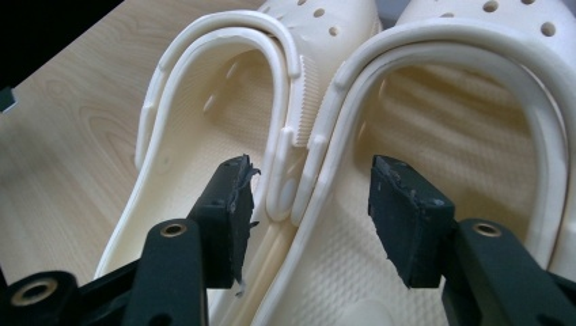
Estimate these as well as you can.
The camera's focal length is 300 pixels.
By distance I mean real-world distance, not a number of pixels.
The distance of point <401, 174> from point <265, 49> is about 7cm.
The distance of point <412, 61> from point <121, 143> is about 25cm.
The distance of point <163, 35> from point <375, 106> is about 27cm.
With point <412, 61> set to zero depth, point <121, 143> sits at 17cm.
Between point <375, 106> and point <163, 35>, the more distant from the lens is point <163, 35>.
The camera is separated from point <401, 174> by 9cm.
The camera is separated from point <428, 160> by 18cm.
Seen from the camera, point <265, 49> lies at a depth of 12cm.
